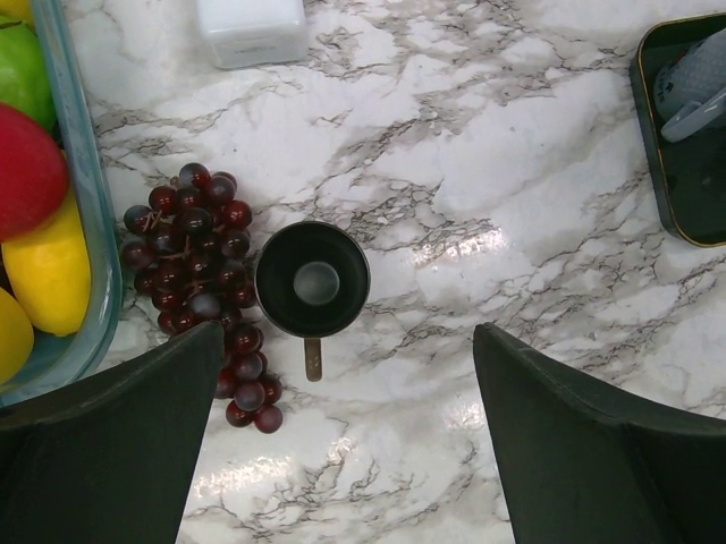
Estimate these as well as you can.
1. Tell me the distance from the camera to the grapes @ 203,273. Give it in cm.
Roughly 28.9 centimeters.
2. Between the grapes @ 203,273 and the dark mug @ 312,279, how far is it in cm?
It comes to 7.9 centimeters.
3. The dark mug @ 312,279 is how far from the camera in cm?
33.3 centimeters.
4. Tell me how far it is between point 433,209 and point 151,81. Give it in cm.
Somewhere around 23.8 centimeters.
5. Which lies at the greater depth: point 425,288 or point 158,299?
My answer is point 425,288.
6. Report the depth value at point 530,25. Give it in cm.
It's about 36.3 centimeters away.
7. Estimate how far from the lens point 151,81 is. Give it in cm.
Point 151,81 sits about 33.6 centimeters away.
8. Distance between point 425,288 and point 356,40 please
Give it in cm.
I'd say 20.5 centimeters.
